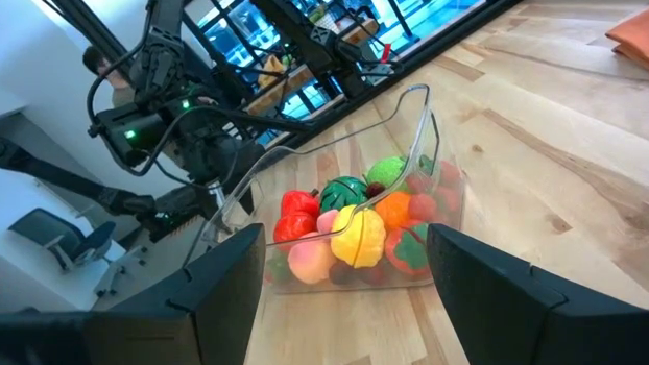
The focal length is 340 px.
depth to pixel [92, 19] = 26.1 in.
which farther pixel [46, 250] vs pixel [259, 73] = Pixel [46, 250].
depth at pixel [302, 173] = 24.8 in.
nearer of pixel [24, 245] and pixel [586, 254] = Pixel [586, 254].
distance from camera to pixel [297, 254] = 13.2 in.
